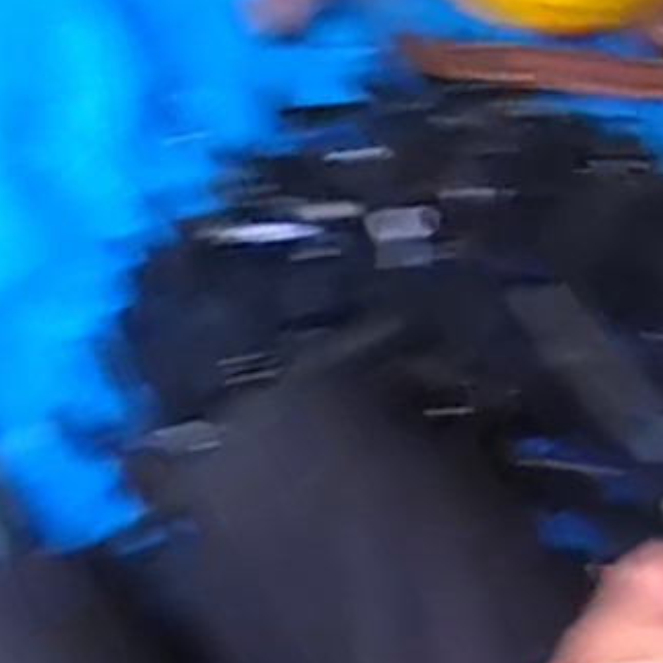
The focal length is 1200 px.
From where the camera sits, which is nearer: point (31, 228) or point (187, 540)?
point (187, 540)

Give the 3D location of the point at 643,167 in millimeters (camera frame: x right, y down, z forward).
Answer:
(228, -120, 883)

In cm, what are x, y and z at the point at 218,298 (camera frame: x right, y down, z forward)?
(-8.1, -2.3, 85.3)

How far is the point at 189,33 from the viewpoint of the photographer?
3.072ft

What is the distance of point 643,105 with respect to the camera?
0.915m

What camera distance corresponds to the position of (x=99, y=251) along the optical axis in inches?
34.92

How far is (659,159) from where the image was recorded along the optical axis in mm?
886

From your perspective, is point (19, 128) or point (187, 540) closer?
point (187, 540)

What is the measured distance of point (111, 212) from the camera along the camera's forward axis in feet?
2.949

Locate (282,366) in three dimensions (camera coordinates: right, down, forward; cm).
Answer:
(-3.5, 2.4, 84.1)

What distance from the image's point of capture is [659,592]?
1.322 ft

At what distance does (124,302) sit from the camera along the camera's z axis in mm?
873

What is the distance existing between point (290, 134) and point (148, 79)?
0.121 m

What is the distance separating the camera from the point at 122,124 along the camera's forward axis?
3.015 feet

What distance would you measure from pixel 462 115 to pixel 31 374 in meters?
0.368

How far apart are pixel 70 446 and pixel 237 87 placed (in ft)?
1.009

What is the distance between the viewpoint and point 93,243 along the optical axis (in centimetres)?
88.9

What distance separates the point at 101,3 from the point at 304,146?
21.0 cm

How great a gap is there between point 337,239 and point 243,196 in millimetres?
82

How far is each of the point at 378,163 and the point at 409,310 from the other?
0.113m

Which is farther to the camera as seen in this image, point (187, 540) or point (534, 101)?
point (534, 101)
